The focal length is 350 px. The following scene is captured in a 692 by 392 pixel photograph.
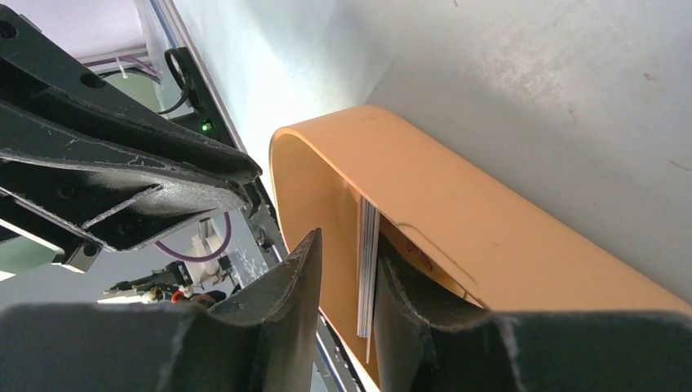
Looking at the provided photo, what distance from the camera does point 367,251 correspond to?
5.37 inches

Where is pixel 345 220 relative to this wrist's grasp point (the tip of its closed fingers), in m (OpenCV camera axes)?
(0.000, -0.003, 0.046)

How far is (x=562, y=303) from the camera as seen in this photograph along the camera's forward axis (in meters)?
0.077

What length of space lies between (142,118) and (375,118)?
10.1 cm

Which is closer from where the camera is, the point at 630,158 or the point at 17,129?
the point at 630,158

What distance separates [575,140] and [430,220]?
41 millimetres

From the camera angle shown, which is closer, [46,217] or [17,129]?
[17,129]

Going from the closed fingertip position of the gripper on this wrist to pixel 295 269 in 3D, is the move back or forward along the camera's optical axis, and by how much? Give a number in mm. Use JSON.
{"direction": "back", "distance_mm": 51}

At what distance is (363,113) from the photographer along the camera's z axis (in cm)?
13.4

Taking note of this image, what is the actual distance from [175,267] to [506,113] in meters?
1.118

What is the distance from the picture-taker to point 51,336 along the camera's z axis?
1.22 inches

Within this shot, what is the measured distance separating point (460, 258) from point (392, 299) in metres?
0.019

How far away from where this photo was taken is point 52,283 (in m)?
1.705

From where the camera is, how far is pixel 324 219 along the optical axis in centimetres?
19.1

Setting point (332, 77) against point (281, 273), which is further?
point (332, 77)

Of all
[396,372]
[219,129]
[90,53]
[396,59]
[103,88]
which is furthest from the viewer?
[90,53]

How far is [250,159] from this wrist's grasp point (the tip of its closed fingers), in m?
0.054

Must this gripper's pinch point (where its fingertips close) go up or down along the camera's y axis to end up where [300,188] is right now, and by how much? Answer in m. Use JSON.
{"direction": "up", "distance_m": 0.021}

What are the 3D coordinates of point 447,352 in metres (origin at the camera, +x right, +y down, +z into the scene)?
(0.013, 0.020, 0.046)

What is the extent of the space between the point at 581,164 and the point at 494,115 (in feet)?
0.089

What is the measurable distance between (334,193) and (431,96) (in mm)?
84

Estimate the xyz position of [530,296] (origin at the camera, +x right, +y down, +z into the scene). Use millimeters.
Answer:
(40, 22, 77)

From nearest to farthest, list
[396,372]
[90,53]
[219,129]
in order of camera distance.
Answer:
[396,372], [219,129], [90,53]

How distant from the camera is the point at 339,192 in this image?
0.190m

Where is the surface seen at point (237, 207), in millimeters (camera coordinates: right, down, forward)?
(-49, 5, 153)

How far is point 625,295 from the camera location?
0.079 meters

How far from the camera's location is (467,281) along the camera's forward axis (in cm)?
7.9
